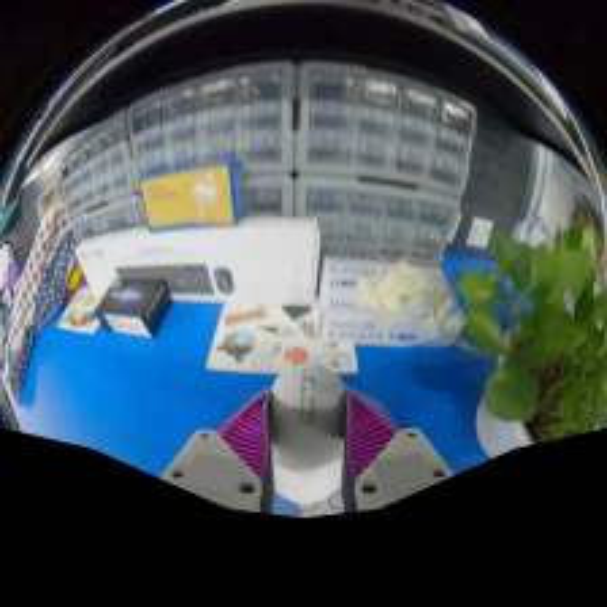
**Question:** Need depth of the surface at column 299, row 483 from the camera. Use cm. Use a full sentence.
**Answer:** The z-distance from the camera to the surface at column 299, row 483 is 13.4 centimeters.

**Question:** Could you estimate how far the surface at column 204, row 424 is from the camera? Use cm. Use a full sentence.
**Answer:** The surface at column 204, row 424 sits 24.4 centimeters from the camera.

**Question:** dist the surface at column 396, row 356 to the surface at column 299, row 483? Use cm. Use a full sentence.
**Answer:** From the surface at column 396, row 356 to the surface at column 299, row 483 it is 23.9 centimeters.

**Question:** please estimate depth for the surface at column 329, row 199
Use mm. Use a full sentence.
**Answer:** The surface at column 329, row 199 lies at roughly 332 millimeters from the camera.

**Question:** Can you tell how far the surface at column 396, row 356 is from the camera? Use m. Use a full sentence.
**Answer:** The surface at column 396, row 356 is at a depth of 0.321 meters.

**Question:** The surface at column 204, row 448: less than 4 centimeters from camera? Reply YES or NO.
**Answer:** NO

